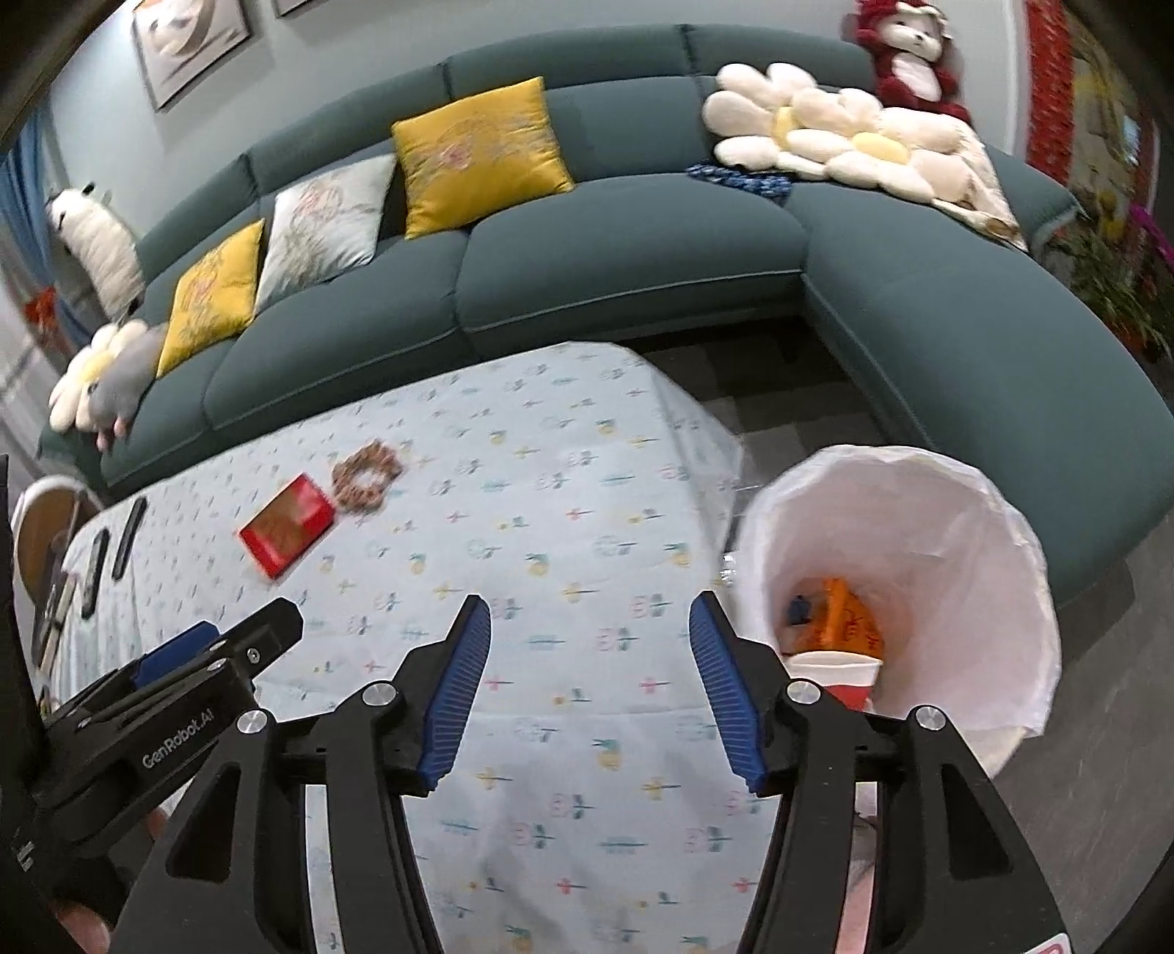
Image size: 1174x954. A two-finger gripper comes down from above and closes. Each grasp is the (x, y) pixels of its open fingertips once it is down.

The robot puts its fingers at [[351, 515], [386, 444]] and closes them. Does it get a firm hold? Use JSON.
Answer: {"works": true}

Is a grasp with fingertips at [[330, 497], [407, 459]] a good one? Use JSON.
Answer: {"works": false, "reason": "blocked"}

